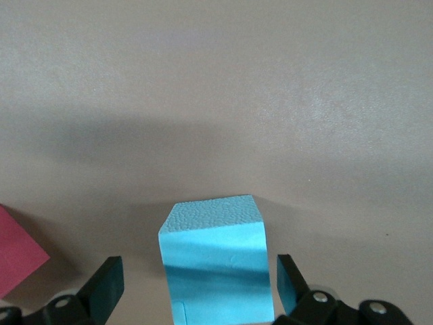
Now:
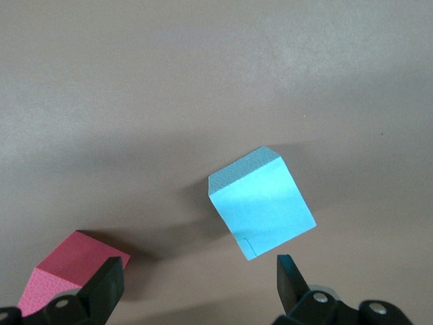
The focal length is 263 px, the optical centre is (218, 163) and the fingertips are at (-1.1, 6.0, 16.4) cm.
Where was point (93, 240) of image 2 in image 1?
[15, 224]
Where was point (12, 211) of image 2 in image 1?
out of view
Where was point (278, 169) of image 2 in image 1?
[254, 236]
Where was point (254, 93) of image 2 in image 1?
[264, 132]
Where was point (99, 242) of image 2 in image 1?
[21, 229]
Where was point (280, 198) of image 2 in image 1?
[243, 271]
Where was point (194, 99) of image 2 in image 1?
[193, 112]
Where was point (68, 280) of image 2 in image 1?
out of view
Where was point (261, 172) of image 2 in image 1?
[232, 232]
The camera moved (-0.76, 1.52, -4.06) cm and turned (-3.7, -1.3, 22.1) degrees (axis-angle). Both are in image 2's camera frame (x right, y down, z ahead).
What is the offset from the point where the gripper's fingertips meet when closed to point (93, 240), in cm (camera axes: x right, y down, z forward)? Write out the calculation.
Match in image 1: (15, 224)
Lens distortion: small
Corrected for the turn = (15, 224) rotated by (3.7, 1.3, -22.1) degrees = (61, 274)
Disparity in y = 274 − 240 = 34 px
Pixels from centre = 274 − 163 = 111 px
Depth = (focal length × move down − pixels from centre × move ahead) / disparity = (263 × 1.52 − 111 × (-4.06)) / 34 = (399.76 − (-450.66)) / 34 = 850.42 / 34 = 25.0 cm
Right of the camera = (x − centre x) × depth / focal length = (93 − 218) × 25.0 / 263 = -11.9 cm
Down from the camera = (y − centre y) × depth / focal length = (240 − 163) × 25.0 / 263 = 7.3 cm
From the fingertips = (right, down, depth) − fingertips = (-11.9, 7.3, 25.0) − (-1.1, 6.0, 16.4) = (-10.8, 1.3, 8.6) cm
Would the fingertips close on that exact spot? no
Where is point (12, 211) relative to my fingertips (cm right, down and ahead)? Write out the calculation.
Match in image 1: out of view, so can't triangulate
Depth by eye ≈ 24.6 cm
Right of the camera ≈ -19.5 cm
Down from the camera ≈ 4.6 cm
From the fingertips = (right, down, depth) − fingertips = (-19.5, 4.6, 24.6) − (-1.1, 6.0, 16.4) = (-18.4, -1.4, 8.2) cm
Would the fingertips close on that exact spot? no
